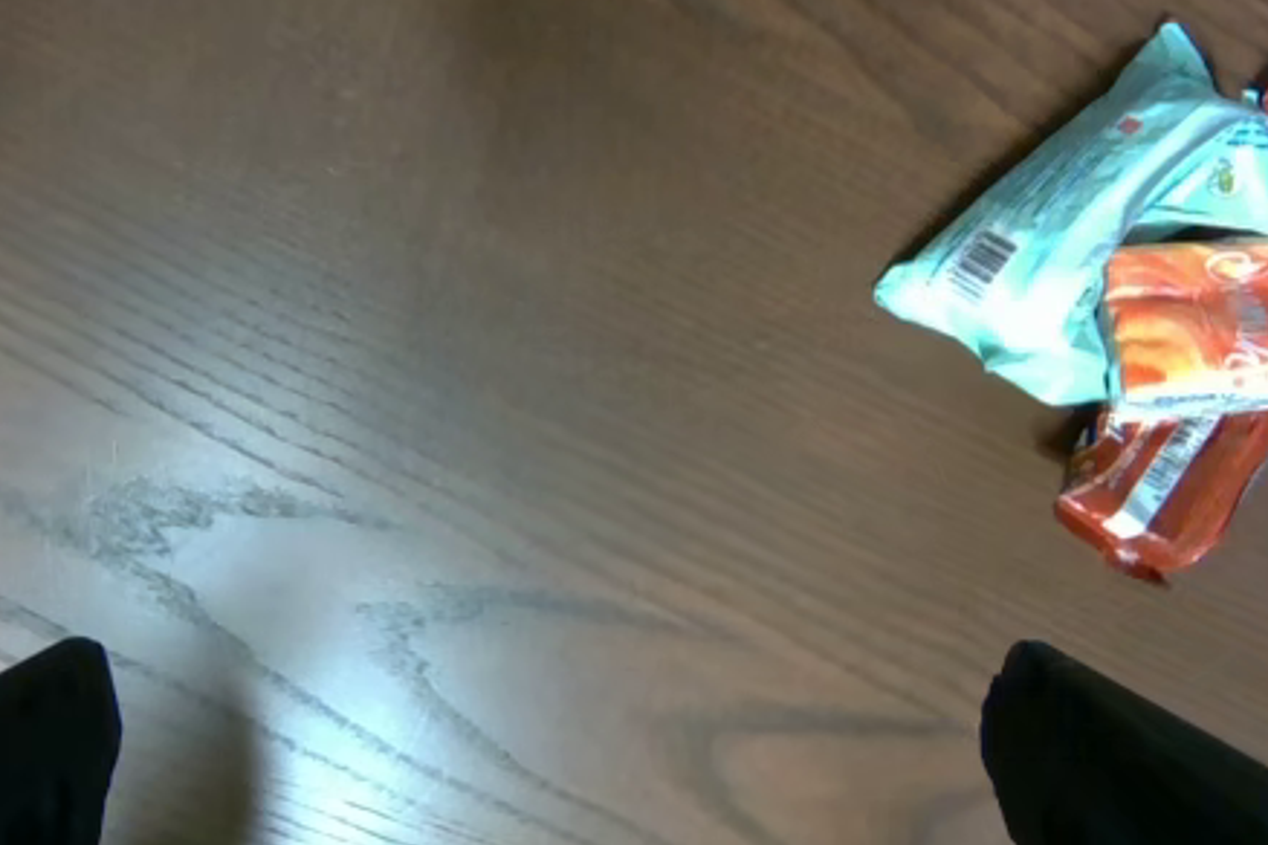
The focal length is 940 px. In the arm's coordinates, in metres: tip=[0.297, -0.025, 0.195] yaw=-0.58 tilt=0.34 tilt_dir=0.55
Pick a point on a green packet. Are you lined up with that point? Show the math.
Green packet: at (1162, 166)
Spot straight below the gripper: (449, 369)
Offset right in the picture ≈ 0.198 m
Offset up in the picture ≈ 0.065 m
Picture right, in the arm's axes = (cos(yaw), sin(yaw)) = (cos(-0.58), sin(-0.58)) = (0.836, -0.548)
Picture up, in the arm's axes = (-sin(yaw), cos(yaw)) = (0.548, 0.836)
Move = offset right * picture right + offset up * picture up = 0.198 * (0.836, -0.548) + 0.065 * (0.548, 0.836) = (0.201, -0.054) m
Goal = tip + move = (0.297, -0.025) + (0.201, -0.054) = (0.498, -0.079) m
Distance to move = sqrt(0.201^2 + (-0.054)^2) = 0.208 m
Lined up (within 0.02 m)? 0.208 >= 0.02, so no
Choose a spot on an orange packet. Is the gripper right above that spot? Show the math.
Orange packet: at (1257, 325)
Spot straight below the gripper: (449, 369)
Offset right in the picture ≈ 0.223 m
Offset up in the picture ≈ 0.021 m
Picture right, in the arm's axes = (cos(yaw), sin(yaw)) = (cos(-0.58), sin(-0.58)) = (0.836, -0.548)
Picture up, in the arm's axes = (-sin(yaw), cos(yaw)) = (0.548, 0.836)
Move = offset right * picture right + offset up * picture up = 0.223 * (0.836, -0.548) + 0.021 * (0.548, 0.836) = (0.198, -0.105) m
Goal = tip + move = (0.297, -0.025) + (0.198, -0.105) = (0.495, -0.130) m
Distance to move = sqrt(0.198^2 + (-0.105)^2) = 0.224 m
Lined up (within 0.02 m)? 0.224 >= 0.02, so no
